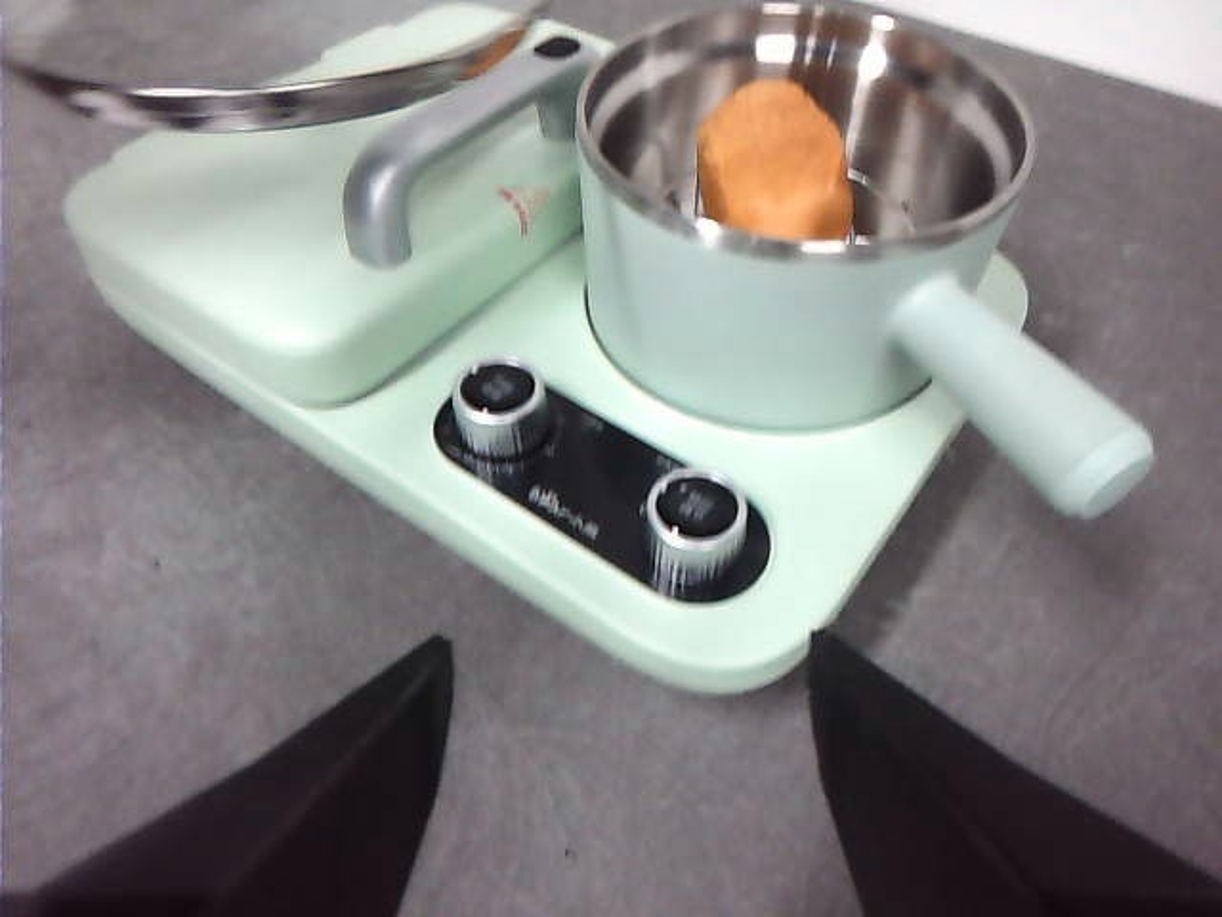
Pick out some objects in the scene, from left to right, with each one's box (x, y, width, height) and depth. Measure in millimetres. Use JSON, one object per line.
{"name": "mint green electric cooker", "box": [65, 4, 903, 688], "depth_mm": 339}
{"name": "mint green pot", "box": [577, 4, 576, 514], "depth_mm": 285}
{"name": "orange food piece", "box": [697, 80, 156, 161], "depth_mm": 294}

